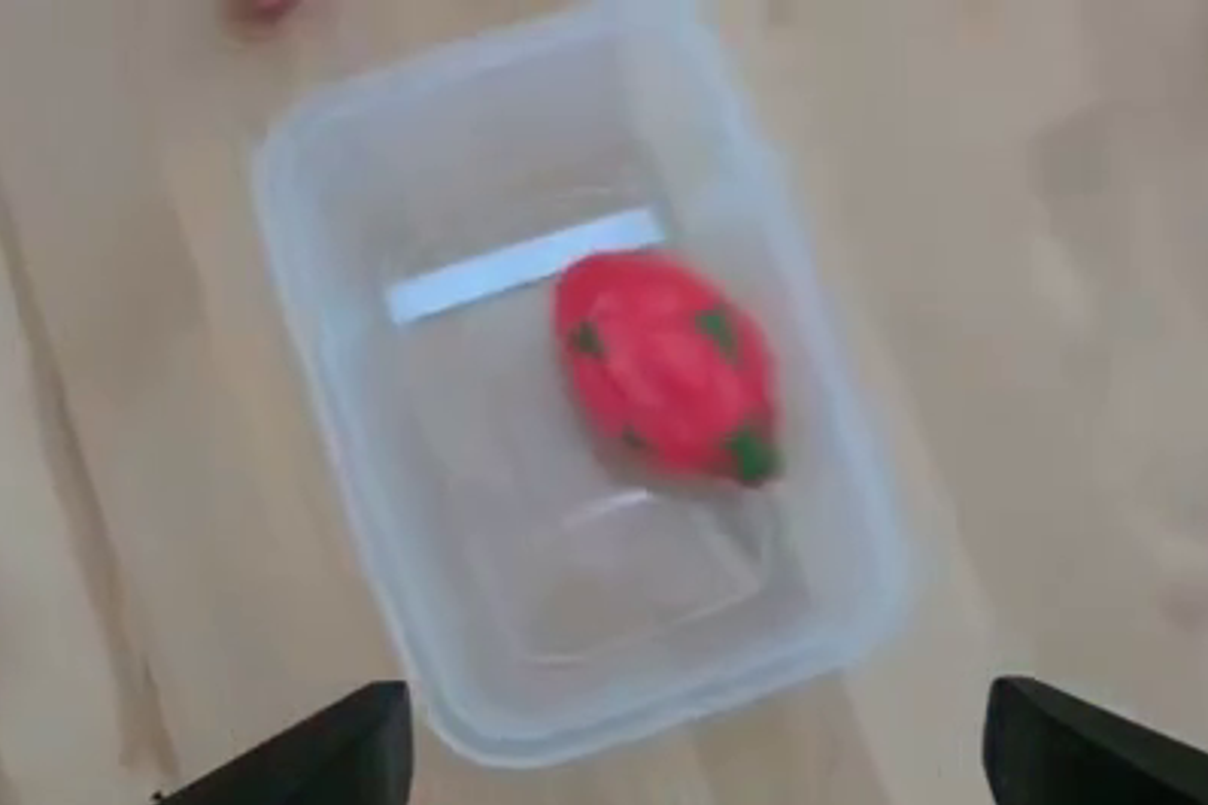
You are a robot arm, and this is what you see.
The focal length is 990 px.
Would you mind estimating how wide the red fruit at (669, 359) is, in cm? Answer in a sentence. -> The breadth of the red fruit at (669, 359) is about 5.2 centimeters.
